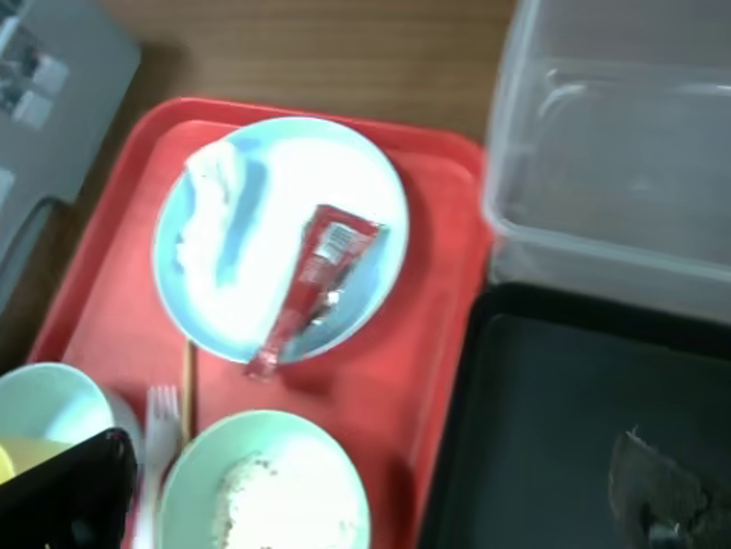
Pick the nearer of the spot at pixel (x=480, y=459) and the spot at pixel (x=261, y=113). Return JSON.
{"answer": "spot at pixel (x=480, y=459)"}
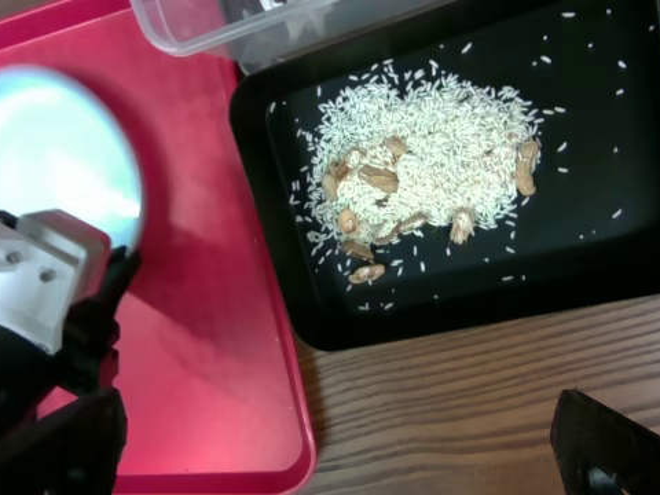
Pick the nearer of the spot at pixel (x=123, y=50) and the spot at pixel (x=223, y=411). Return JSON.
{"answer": "spot at pixel (x=123, y=50)"}
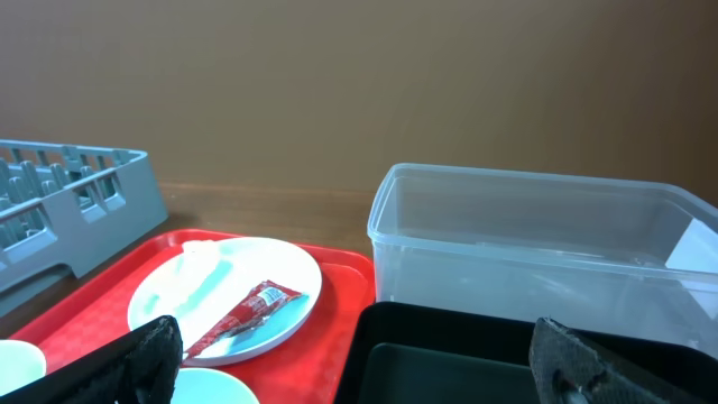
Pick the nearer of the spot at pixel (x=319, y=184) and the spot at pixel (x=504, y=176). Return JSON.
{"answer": "spot at pixel (x=504, y=176)"}
